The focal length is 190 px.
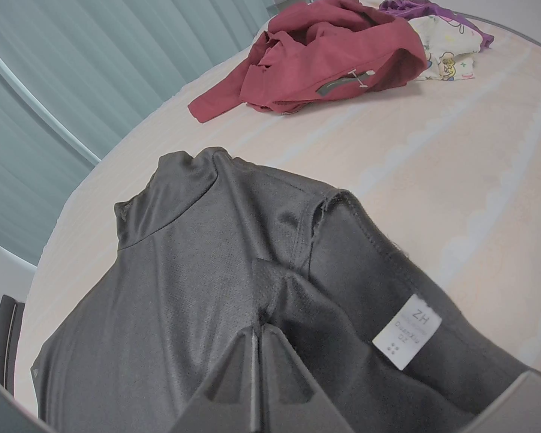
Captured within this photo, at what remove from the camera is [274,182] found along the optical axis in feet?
0.503

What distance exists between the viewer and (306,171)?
0.533 ft

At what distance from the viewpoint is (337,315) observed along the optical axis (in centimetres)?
9.1

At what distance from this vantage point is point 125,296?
0.158 meters

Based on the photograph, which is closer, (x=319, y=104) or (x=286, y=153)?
(x=286, y=153)

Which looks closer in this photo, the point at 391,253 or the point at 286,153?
the point at 391,253

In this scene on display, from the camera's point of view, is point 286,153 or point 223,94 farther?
point 223,94

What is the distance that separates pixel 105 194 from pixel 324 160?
20.93 inches

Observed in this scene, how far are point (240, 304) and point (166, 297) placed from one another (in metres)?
0.068

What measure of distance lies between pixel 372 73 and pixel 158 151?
406mm

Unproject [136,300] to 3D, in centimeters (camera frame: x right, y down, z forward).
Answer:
(-12.7, 8.0, 14.9)

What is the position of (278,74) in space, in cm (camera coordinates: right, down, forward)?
(1.2, -15.5, 18.7)

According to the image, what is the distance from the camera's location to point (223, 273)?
13.0cm

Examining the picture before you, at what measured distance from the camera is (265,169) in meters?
0.167

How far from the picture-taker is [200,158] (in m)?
0.215

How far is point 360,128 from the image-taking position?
167 mm

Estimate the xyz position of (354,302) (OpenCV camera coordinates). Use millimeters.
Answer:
(45, 44, 93)

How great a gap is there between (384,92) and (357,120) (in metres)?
0.066

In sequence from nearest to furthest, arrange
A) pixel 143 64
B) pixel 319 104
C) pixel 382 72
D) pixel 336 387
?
pixel 336 387 < pixel 382 72 < pixel 319 104 < pixel 143 64

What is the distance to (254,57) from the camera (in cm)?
26.2

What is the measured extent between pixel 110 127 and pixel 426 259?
1647 millimetres

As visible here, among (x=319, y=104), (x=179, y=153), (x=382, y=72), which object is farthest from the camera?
(x=179, y=153)
